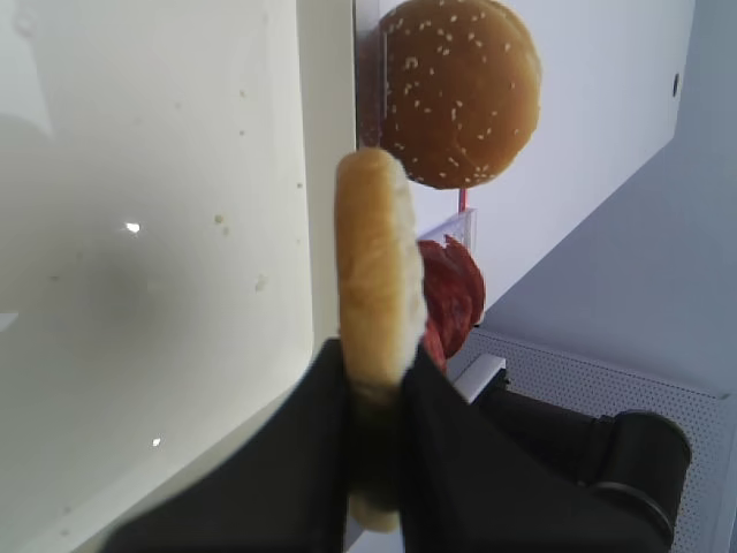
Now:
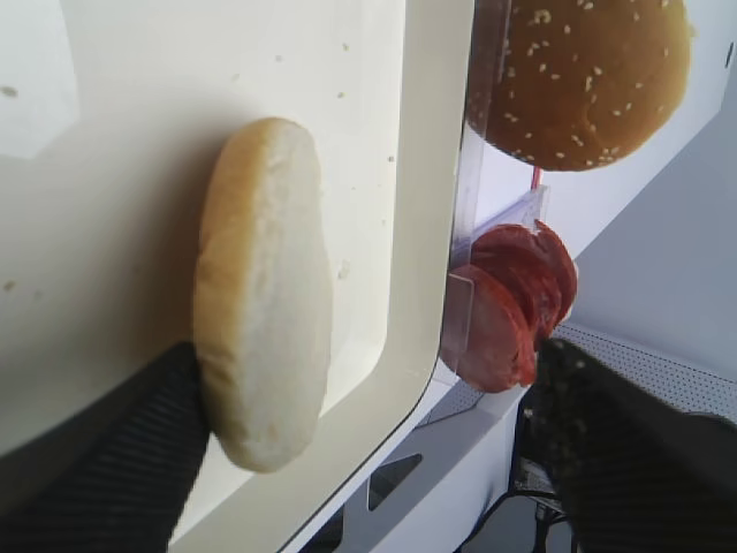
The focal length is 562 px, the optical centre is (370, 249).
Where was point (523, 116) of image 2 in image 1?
[408, 144]
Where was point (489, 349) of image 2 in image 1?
hidden
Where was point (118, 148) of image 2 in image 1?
[37, 179]
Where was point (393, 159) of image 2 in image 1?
[302, 186]
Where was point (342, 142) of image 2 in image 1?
[248, 172]
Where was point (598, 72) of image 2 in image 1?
[459, 104]
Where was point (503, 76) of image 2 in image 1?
[388, 112]
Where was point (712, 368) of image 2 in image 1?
[693, 385]
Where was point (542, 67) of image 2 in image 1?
[417, 103]
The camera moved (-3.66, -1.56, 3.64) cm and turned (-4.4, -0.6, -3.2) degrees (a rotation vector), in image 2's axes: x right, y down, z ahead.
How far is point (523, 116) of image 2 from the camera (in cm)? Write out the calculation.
Match in image 1: (408, 144)
Lens distortion: small
Without the rotation = (408, 144) rotated by (4.4, 0.6, 3.2) degrees = (422, 101)
Parallax in x = 422 - 523 = -101 px
Pixels from centre = 422 - 370 = 52 px
Depth = (focal length * move right - pixels from centre * move ahead) / parallax = (562 * (-3.66) - 52 * 3.64) / (-101) = (-2056.92 - 189.28) / (-101) = -2246.2 / (-101) = 22.2 cm
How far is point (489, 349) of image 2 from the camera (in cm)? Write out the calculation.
Match in image 1: hidden, so can't triangulate
Depth by eye ~ 26.7 cm
